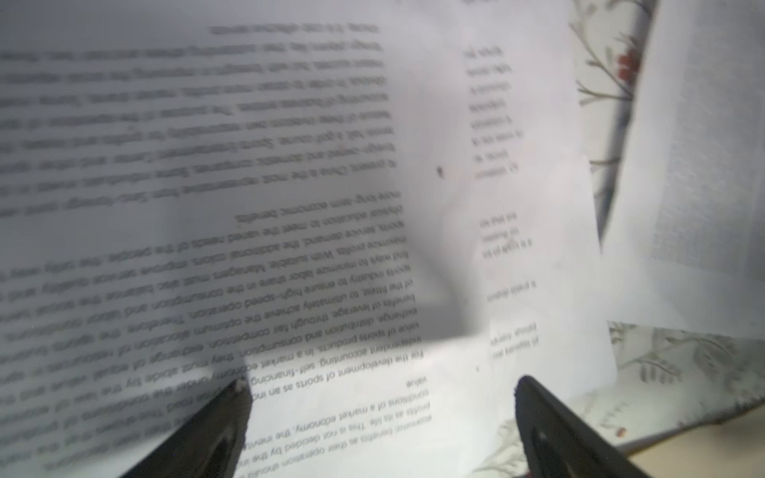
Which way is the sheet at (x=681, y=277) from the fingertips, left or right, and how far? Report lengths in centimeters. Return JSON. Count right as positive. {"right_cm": 16.5}
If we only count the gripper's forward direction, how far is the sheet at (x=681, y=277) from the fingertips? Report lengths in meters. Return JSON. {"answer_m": 0.059}
